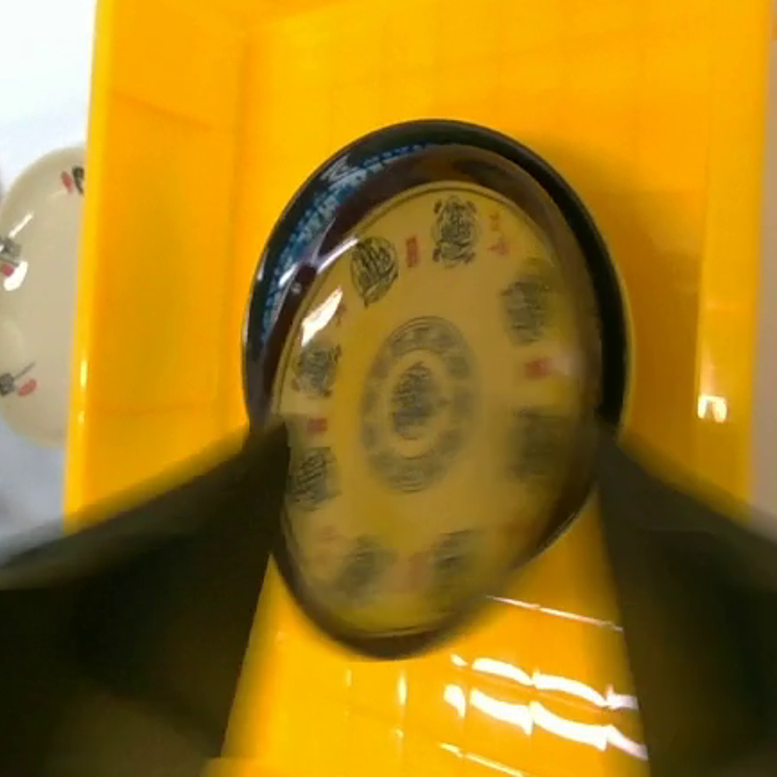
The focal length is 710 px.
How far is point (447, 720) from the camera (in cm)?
24.9
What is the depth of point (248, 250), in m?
0.31
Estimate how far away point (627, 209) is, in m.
0.23
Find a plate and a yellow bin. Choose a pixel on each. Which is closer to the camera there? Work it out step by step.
Plate: at (29, 257), depth ≈ 39.7 cm
Yellow bin: at (603, 40), depth ≈ 23.3 cm
Depths: 23.3 < 39.7
Closer to the camera: yellow bin
